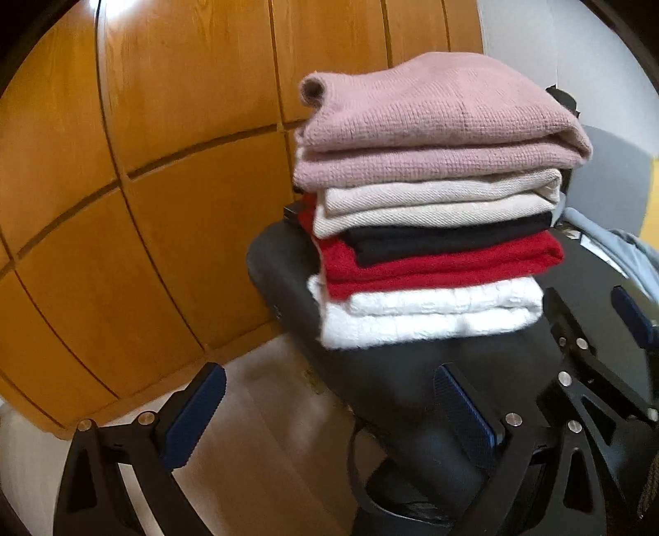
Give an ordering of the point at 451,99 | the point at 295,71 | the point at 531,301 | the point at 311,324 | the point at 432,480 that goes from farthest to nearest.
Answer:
the point at 295,71 > the point at 311,324 > the point at 531,301 > the point at 432,480 > the point at 451,99

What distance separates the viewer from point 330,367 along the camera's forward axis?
0.713ft

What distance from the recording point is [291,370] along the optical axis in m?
0.757

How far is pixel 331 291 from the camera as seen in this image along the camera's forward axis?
0.172 meters

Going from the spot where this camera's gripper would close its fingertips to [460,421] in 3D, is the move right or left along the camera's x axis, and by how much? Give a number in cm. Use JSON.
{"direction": "right", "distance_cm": 5.2}

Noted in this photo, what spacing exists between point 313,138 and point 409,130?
0.158 feet

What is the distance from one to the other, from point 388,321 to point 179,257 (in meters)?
0.503

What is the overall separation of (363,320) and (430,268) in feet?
0.196

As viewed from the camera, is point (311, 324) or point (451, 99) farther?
point (311, 324)

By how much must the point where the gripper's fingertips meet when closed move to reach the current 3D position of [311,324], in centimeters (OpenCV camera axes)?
(-1.7, 0.0, 10.8)

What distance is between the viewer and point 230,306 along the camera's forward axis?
0.655 meters

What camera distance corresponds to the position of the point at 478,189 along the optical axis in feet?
0.401

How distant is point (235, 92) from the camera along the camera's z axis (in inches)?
14.56

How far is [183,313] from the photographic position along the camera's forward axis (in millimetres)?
572

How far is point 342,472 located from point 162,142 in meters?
0.832

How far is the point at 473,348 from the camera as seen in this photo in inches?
7.76

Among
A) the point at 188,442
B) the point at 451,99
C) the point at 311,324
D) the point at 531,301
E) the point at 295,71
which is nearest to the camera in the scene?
the point at 188,442

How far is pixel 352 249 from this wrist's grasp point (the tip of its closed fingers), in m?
0.069

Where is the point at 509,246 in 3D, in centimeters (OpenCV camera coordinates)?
(13.1, -3.0, 14.8)

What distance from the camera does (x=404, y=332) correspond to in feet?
0.588

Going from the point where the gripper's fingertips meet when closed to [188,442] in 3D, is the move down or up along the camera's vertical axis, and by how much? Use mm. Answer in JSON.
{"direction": "down", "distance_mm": 20}

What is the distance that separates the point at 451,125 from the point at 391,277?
0.104 meters

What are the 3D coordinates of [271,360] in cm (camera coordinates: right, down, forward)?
(-18.9, 23.7, 79.1)

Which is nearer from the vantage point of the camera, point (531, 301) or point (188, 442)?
point (188, 442)

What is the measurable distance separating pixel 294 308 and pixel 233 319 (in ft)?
1.609

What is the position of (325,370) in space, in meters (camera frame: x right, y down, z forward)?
(-0.003, 0.076, 0.224)

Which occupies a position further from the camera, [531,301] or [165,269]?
[165,269]
